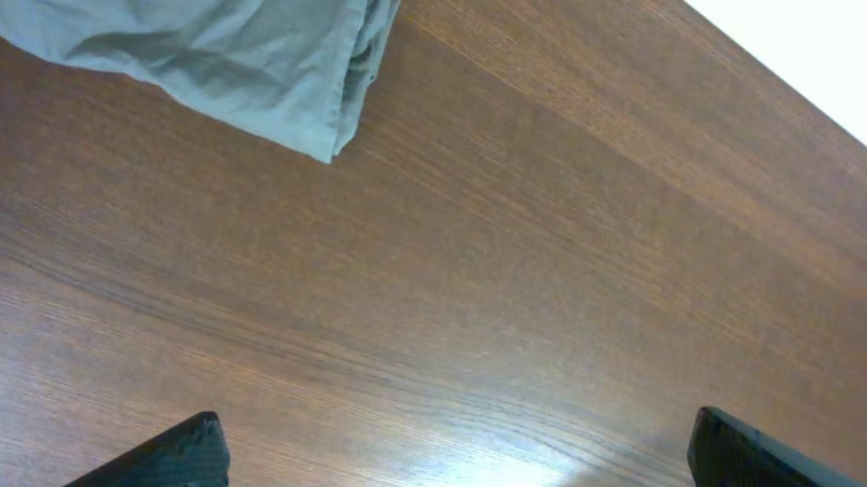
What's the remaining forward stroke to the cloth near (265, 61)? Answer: 256 mm
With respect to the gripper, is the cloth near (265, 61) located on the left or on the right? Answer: left
